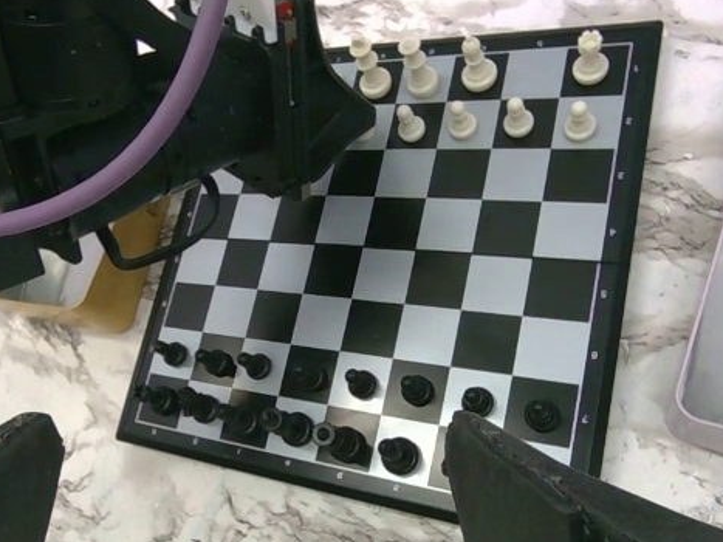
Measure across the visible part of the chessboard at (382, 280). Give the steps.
Real size: about 25.4 cm
Endpoints: (352, 496), (417, 43)
Size in the image = sqrt((417 - 352)^2 + (496 - 43)^2) = 458 px
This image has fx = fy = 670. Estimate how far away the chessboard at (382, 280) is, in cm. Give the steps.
Depth = focal length * real size / size in the image = 670 * 25.4 / 458 = 37.2 cm
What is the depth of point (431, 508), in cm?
34.0
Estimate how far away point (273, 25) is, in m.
0.29
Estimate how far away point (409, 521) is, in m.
0.36
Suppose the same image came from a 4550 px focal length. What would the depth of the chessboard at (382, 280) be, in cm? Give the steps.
Depth = focal length * real size / size in the image = 4550 * 25.4 / 458 = 252.3 cm
